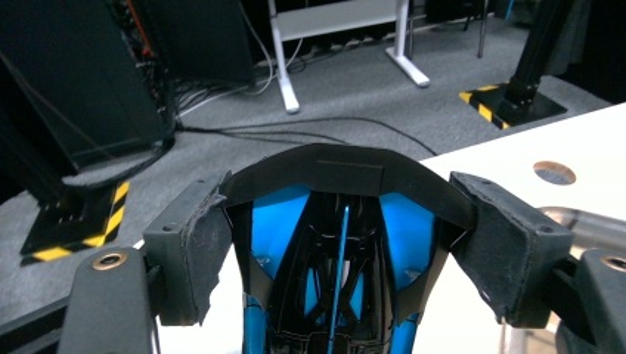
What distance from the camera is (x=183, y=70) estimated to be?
198.5 centimetres

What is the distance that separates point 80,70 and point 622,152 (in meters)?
1.581

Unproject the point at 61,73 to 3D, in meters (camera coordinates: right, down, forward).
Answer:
(-0.951, -0.394, 1.205)

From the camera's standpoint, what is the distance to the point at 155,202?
4.301 feet

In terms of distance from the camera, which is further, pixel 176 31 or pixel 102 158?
pixel 176 31

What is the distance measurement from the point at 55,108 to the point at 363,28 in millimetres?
1814

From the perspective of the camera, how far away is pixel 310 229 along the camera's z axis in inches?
3.47

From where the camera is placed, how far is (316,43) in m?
2.163

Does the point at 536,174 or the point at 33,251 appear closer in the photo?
the point at 536,174

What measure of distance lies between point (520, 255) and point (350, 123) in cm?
154.7

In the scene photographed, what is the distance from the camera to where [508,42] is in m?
2.059

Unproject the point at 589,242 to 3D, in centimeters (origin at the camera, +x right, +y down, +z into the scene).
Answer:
(19.3, 4.6, 22.0)

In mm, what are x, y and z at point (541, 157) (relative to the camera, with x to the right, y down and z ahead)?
(319, -27, 440)

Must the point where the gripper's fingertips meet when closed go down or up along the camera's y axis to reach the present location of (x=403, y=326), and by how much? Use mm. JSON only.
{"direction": "down", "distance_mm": 37}

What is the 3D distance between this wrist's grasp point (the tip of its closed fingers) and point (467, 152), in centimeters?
41.2

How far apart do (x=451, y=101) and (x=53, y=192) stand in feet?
5.844

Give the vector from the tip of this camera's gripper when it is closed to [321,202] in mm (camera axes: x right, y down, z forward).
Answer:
(-8, 0, -26)

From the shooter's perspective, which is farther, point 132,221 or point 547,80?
point 547,80

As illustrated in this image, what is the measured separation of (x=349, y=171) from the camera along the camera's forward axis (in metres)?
0.077

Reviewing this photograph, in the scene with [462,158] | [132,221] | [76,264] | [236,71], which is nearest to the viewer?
[462,158]

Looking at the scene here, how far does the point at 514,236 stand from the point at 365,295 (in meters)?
0.042

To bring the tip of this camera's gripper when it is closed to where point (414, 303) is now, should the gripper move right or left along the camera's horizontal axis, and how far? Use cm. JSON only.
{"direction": "right", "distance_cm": 1.8}

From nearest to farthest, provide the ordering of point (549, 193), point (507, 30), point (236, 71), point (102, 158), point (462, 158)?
point (549, 193) < point (462, 158) < point (102, 158) < point (236, 71) < point (507, 30)

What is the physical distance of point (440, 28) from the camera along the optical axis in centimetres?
232.0

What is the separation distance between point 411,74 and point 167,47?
57.26 inches

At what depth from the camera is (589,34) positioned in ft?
4.182

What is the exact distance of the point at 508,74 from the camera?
1761 mm
